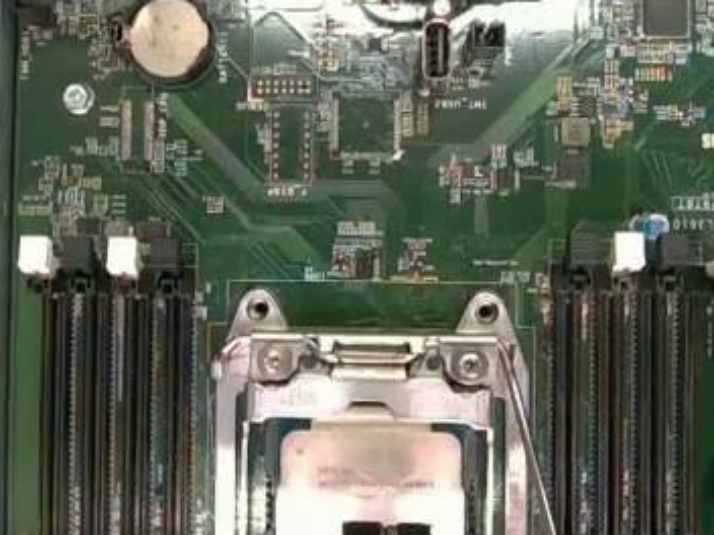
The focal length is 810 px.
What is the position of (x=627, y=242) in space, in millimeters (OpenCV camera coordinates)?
(60, -6, 180)

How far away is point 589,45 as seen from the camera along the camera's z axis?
199mm

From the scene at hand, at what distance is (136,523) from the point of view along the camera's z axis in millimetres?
197

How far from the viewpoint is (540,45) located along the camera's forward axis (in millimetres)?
199

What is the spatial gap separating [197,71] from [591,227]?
104 mm

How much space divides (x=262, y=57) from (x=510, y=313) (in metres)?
0.09

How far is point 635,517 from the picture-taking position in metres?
0.20

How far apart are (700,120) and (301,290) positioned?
4.21 inches

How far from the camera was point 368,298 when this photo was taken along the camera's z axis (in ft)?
0.65

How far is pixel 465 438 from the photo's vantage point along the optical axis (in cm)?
19.2

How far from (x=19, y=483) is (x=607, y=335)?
14.8cm

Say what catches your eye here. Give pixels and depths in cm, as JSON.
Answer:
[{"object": "cpu cover", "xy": [366, 357], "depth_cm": 19.3}]

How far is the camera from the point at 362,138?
0.20 meters

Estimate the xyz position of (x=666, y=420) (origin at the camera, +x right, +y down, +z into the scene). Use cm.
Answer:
(7.4, 3.7, 19.4)

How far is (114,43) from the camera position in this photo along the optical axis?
0.636 ft
